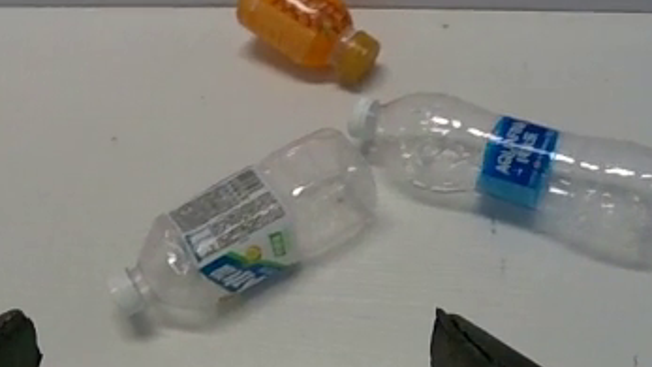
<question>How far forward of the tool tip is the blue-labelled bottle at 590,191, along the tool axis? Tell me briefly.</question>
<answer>Approx. 255mm.</answer>
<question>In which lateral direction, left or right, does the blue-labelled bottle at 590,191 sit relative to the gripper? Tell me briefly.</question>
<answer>Right, judging by the image.</answer>
